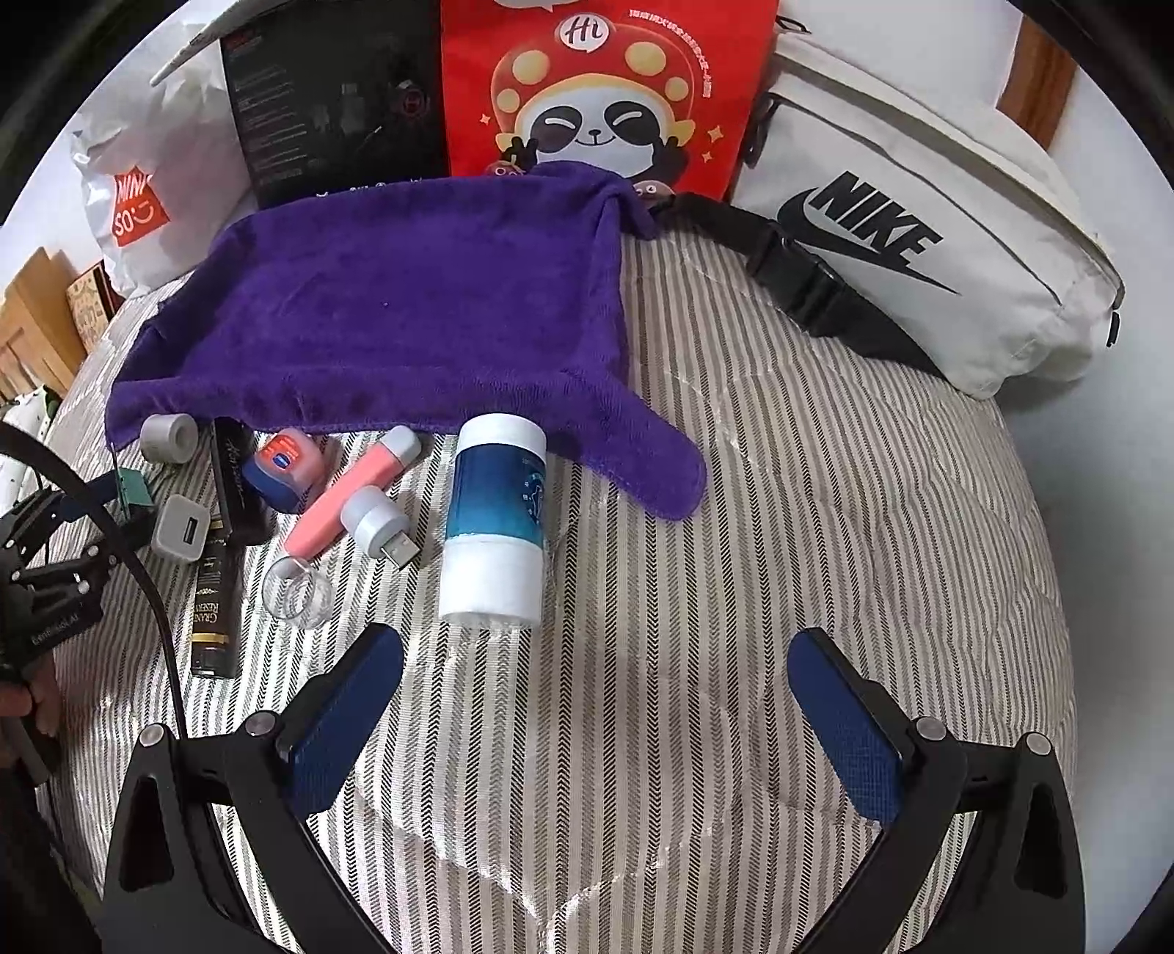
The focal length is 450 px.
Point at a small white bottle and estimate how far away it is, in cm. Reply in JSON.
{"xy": [491, 574], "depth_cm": 14.0}
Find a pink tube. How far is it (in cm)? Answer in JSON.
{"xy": [397, 448], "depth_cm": 18.1}
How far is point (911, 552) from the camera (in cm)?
18.9
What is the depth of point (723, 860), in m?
0.123
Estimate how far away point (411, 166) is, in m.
0.279
